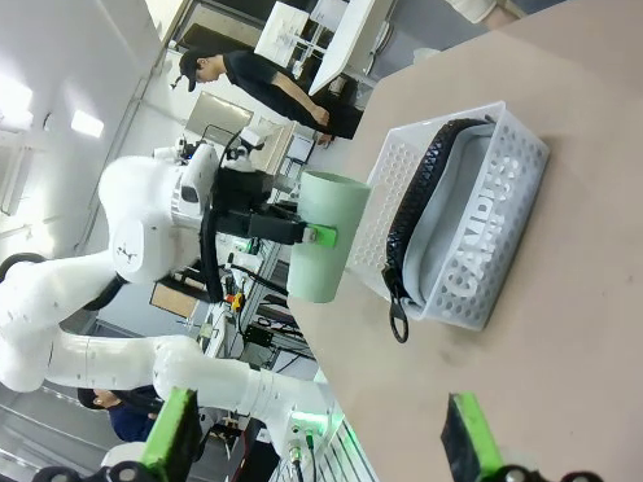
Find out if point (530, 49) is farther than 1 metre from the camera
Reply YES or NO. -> NO
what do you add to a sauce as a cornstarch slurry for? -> to thicken it
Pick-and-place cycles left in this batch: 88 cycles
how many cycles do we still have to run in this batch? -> There are 88 cycles left to run.
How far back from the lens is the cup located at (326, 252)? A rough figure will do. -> 0.6 metres
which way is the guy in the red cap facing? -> There's no red cap in view; the man standing in the background is wearing a black one.
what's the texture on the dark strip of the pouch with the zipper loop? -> woven, braided-looking
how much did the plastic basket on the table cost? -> Can't tell the basket's price from a photo.
